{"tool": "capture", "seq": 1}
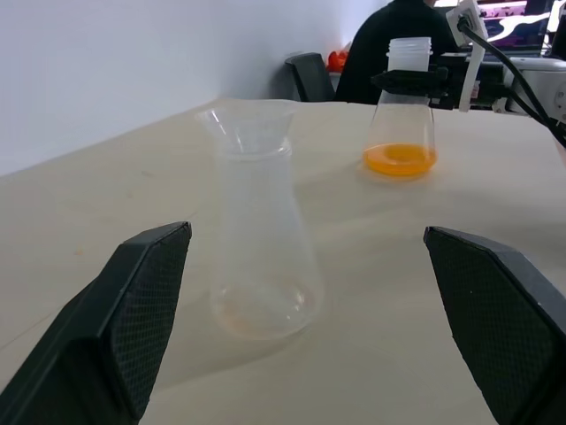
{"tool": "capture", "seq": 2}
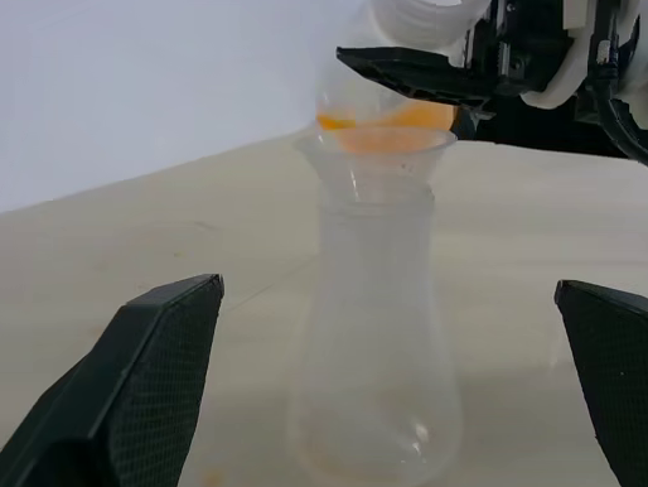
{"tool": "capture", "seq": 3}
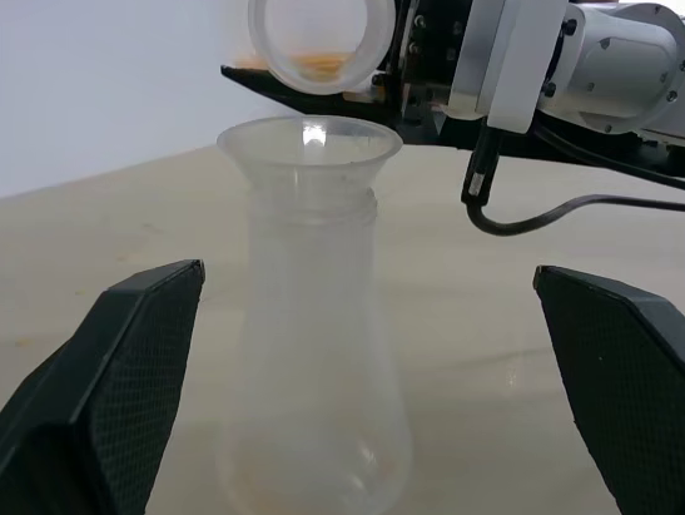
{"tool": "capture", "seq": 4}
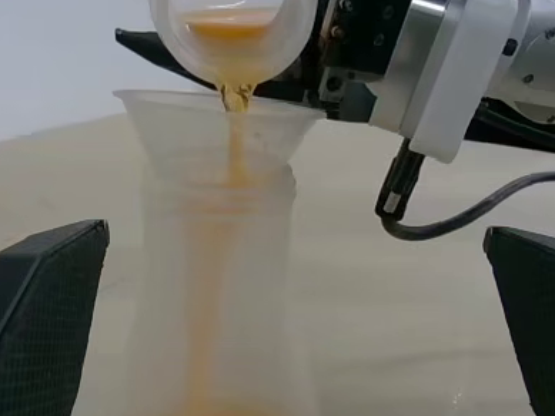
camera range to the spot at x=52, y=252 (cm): 8
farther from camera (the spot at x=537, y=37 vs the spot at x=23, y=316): spot at x=537, y=37
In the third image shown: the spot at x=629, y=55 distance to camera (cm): 21
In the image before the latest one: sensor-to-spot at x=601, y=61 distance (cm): 20
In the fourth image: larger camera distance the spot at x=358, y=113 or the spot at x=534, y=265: spot at x=358, y=113
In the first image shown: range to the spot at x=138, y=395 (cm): 7
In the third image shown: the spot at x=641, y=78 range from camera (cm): 21
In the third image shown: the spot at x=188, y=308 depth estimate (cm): 9
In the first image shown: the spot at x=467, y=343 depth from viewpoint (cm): 8
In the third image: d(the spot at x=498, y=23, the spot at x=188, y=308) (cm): 15
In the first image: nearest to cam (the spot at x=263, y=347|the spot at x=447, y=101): spot at x=263, y=347
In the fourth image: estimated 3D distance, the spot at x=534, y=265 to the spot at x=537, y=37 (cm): 15
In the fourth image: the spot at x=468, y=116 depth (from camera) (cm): 18
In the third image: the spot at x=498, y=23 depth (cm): 18
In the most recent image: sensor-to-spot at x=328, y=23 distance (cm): 19
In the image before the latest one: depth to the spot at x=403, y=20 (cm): 20
